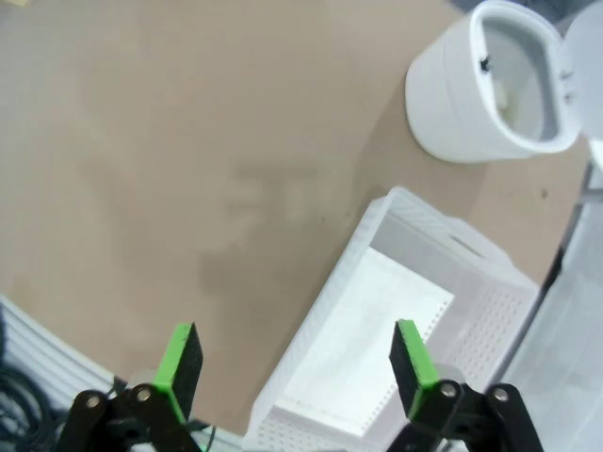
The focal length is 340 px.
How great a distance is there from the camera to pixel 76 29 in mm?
288

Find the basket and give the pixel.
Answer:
(423,221)

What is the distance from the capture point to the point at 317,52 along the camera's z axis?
0.325 metres

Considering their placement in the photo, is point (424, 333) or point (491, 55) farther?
point (424, 333)

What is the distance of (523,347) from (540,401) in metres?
0.323

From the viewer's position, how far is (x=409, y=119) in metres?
0.339

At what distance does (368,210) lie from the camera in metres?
0.341

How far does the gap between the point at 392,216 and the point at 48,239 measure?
38.5 centimetres

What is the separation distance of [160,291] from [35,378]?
43.1 cm

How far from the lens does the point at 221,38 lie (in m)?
0.313

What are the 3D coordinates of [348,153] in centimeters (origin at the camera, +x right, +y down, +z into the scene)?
(4.8, -8.3, 34.1)

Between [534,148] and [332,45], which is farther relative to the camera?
[332,45]

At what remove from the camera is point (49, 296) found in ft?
1.050

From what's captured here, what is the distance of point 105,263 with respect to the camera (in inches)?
12.80

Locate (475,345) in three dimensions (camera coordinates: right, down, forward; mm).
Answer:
(204, 130, 352)

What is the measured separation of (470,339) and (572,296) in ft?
4.548

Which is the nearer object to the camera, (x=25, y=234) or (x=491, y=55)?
(x=491, y=55)

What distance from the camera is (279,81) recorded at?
32.5cm
